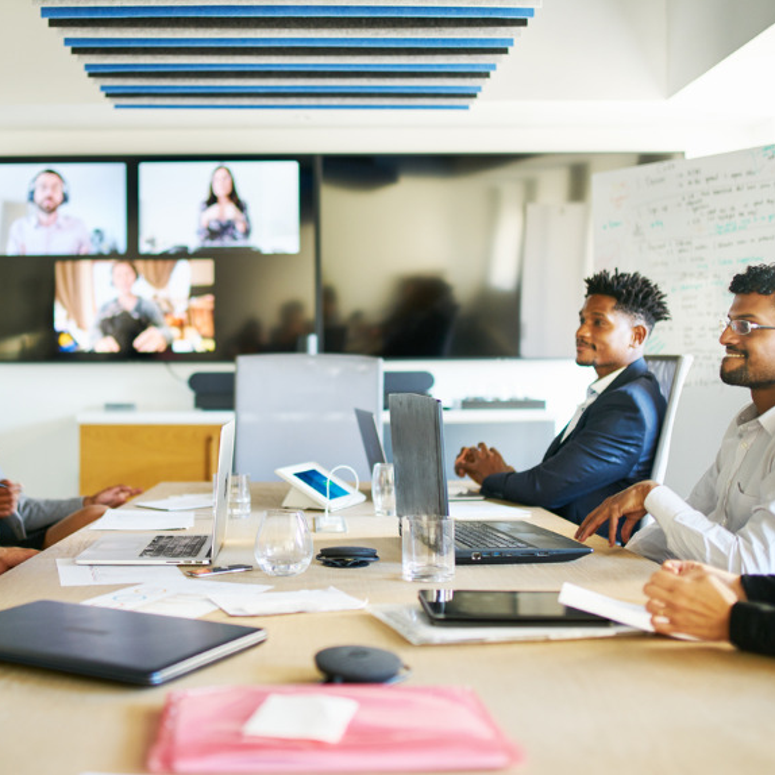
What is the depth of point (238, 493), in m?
2.217
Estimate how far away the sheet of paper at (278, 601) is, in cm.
125.1
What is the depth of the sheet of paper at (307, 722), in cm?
79.1
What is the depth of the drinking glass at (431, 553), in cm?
143.8
